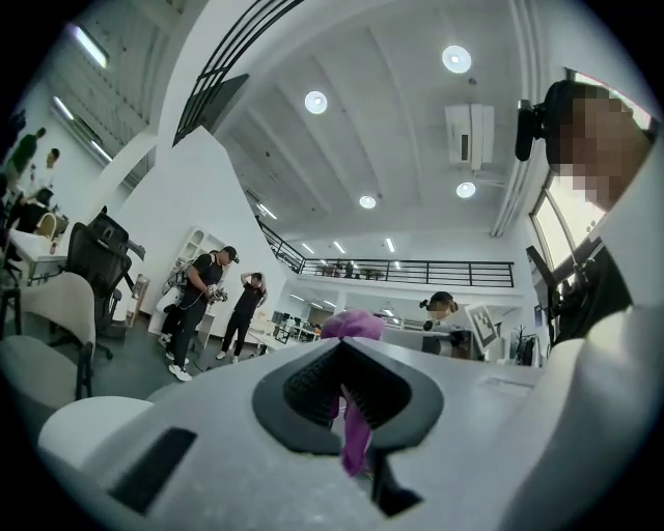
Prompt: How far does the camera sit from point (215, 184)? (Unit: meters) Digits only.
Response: 2.9

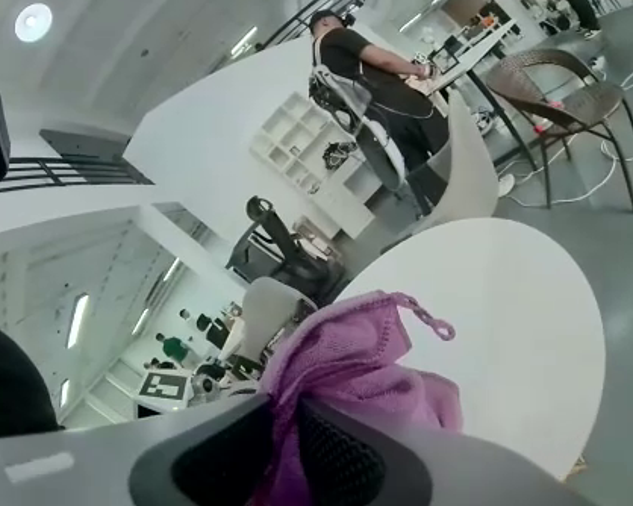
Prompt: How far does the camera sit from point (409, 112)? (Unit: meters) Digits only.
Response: 1.3

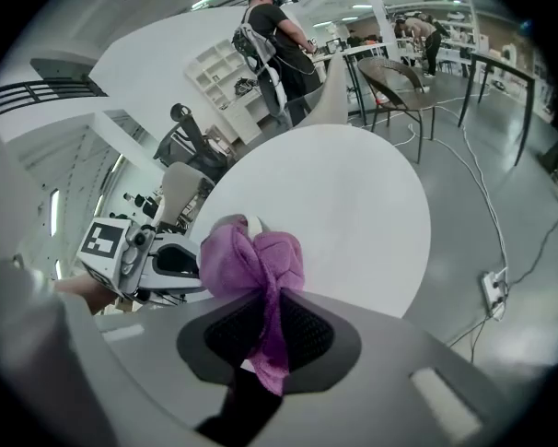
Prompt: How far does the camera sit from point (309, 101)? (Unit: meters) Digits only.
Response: 0.6

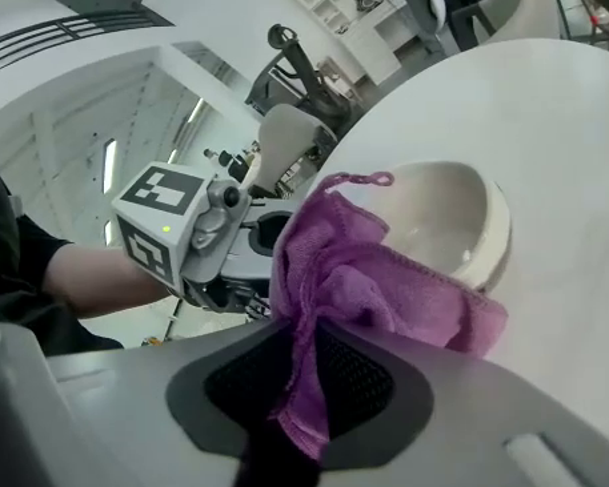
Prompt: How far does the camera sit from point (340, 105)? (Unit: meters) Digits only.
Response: 1.4

